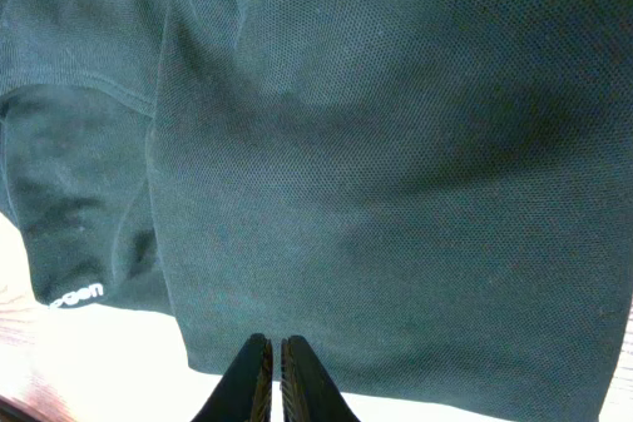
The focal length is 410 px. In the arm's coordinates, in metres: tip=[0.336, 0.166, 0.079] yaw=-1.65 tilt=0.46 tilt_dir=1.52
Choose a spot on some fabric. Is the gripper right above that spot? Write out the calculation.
Fabric: at (337, 164)
Spot straight below the gripper: (351, 241)
Gap right in the picture ≈ -0.007 m
Gap up in the picture ≈ 0.027 m
Picture right, in the arm's axes = (cos(yaw), sin(yaw)) = (cos(-1.65), sin(-1.65)) = (-0.079, -0.997)
Picture up, in the arm's axes = (-sin(yaw), cos(yaw)) = (0.997, -0.079)
Move = gap right * picture right + gap up * picture up = -0.007 * (-0.079, -0.997) + 0.027 * (0.997, -0.079) = (0.027, 0.005) m
Goal = tip + move = (0.336, 0.166) + (0.027, 0.005) = (0.363, 0.171) m
Length of the move = sqrt(0.027^2 + 0.005^2) = 0.027 m
Lined up (within 0.02 m)? 0.027 >= 0.02, so no
